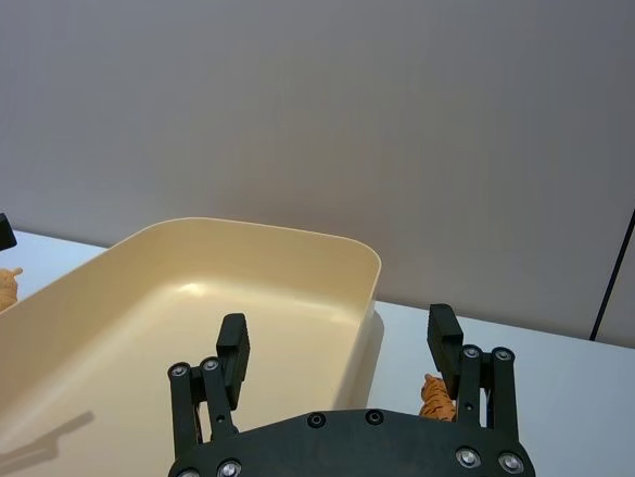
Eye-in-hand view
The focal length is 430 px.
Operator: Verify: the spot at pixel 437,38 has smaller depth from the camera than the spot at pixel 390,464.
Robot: No
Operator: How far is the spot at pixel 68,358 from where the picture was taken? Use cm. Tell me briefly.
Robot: 35.6 cm or so.
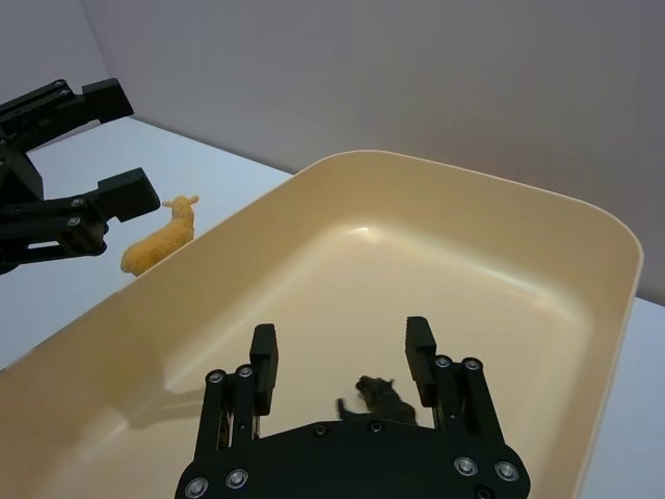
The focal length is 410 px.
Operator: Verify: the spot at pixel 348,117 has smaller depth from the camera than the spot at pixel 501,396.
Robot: No
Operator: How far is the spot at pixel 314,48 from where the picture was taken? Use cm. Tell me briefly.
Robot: 36.9 cm or so.
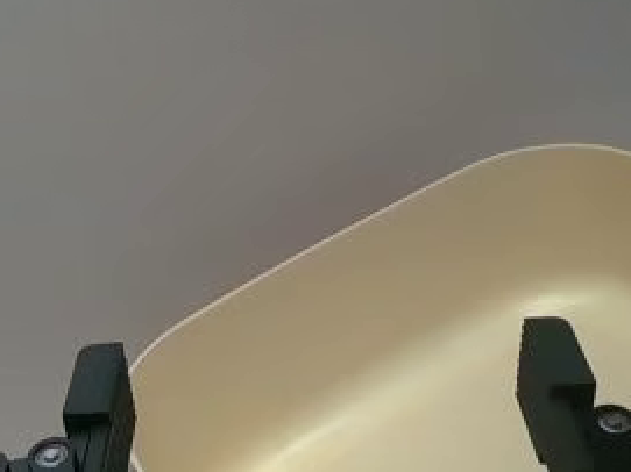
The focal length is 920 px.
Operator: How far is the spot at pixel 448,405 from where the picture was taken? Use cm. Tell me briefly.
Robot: 40.7 cm or so.
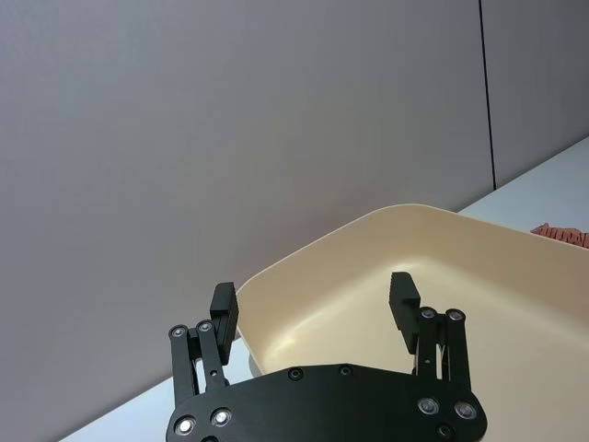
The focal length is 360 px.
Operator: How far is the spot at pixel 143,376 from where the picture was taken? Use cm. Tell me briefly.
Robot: 36.5 cm or so.
